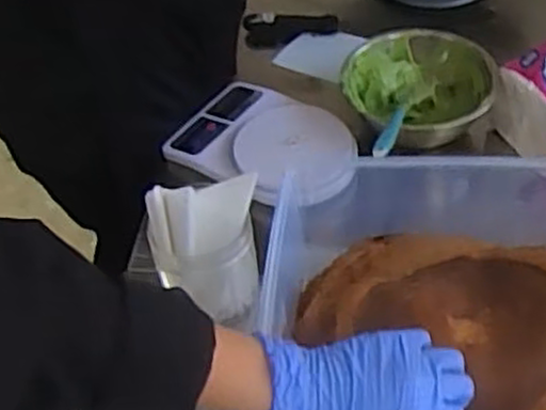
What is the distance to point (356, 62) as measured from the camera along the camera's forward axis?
2.920 feet

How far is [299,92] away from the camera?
0.94 metres

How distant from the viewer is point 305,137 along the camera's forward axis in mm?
832

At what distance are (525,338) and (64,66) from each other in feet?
1.91

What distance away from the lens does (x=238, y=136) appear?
85.7 centimetres

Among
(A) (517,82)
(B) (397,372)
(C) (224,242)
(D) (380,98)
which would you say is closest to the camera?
(B) (397,372)

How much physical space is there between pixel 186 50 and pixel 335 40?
0.740 feet

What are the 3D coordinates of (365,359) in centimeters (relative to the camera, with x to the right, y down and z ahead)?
(6.0, 10.0, 51.0)

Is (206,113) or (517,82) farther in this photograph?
(206,113)

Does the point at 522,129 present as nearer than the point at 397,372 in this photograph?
No

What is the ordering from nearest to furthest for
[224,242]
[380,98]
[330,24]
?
[224,242] < [380,98] < [330,24]

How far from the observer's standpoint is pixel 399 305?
1.966ft

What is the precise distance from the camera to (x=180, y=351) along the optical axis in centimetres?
48.1

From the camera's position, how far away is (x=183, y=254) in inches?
25.45

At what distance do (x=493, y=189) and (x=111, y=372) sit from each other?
0.50 metres

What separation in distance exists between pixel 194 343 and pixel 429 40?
546mm

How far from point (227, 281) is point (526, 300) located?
0.868 ft

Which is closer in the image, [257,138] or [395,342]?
[395,342]

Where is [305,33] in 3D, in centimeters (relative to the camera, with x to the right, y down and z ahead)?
(4.2, -21.8, 100.1)

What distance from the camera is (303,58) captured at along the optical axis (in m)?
1.01

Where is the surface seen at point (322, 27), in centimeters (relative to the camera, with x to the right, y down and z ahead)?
(6.3, -22.6, 99.9)

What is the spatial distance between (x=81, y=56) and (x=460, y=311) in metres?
0.52

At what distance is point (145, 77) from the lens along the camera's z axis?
864 mm
